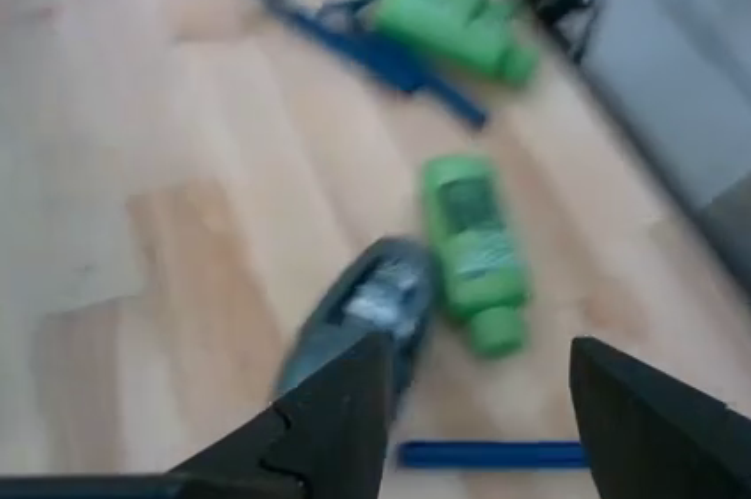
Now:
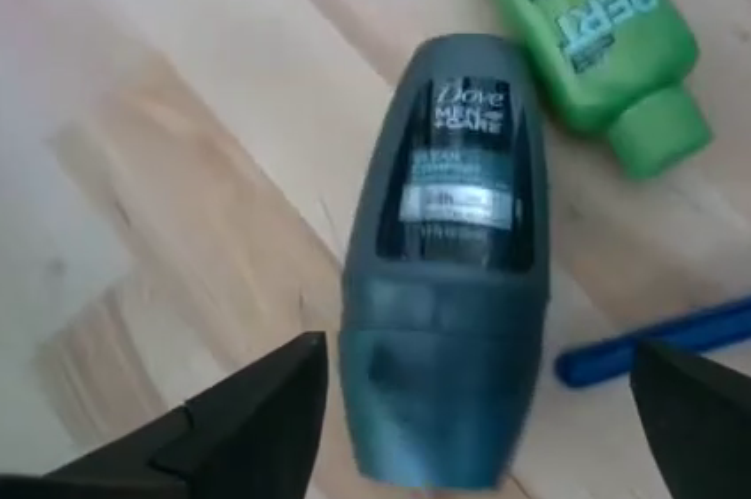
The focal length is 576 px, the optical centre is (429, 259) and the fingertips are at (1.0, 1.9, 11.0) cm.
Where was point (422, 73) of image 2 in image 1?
[378, 250]
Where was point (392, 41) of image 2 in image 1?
[362, 230]
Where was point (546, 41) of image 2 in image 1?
[450, 261]
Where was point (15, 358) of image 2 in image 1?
[19, 318]
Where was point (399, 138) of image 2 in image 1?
[355, 277]
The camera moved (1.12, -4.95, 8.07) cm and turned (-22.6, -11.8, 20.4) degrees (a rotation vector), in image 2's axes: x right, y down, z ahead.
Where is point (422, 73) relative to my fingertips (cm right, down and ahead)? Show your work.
In image 1: (378, 250)
Lens distortion: small
Without the rotation = (378, 250) rotated by (22.6, 11.8, -20.4) degrees = (454, 11)
Shift in y = 11 - 73 = -62 px
Pixels from centre = 11 - 259 = -248 px
Depth = (focal length * move down - pixels from centre * move ahead) / shift = (576 * (-4.95) - (-248) * 8.07) / (-62) = (-2851.2 - (-2001.36)) / (-62) = -849.84 / (-62) = 13.7 cm
Right of the camera = (x - centre x) * depth / focal length = (422 - 429) * 13.7 / 576 = -0.2 cm
Down from the camera = (y - centre y) * depth / focal length = (73 - 259) * 13.7 / 576 = -4.4 cm
Offset = (right, down, depth) - fingertips = (-0.2, -4.4, 13.7) - (1.0, 1.9, 11.0) = (-1.2, -6.3, 2.7) cm
Between the fingers? no
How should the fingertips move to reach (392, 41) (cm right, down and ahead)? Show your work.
In image 1: (362, 230)
Lens distortion: small
Without the rotation = (362, 230) rotated by (22.6, 11.8, -20.4) degrees = (430, -3)
Shift in y = -3 - 41 = -44 px
Pixels from centre = -3 - 259 = -262 px
Depth = (focal length * move down - pixels from centre * move ahead) / shift = (576 * (-4.95) - (-262) * 8.07) / (-44) = (-2851.2 - (-2114.34)) / (-44) = -736.86 / (-44) = 16.7 cm
Right of the camera = (x - centre x) * depth / focal length = (392 - 429) * 16.7 / 576 = -1.1 cm
Down from the camera = (y - centre y) * depth / focal length = (41 - 259) * 16.7 / 576 = -6.3 cm
Offset = (right, down, depth) - fingertips = (-1.1, -6.3, 16.7) - (1.0, 1.9, 11.0) = (-2.1, -8.2, 5.7) cm
Between the fingers? no
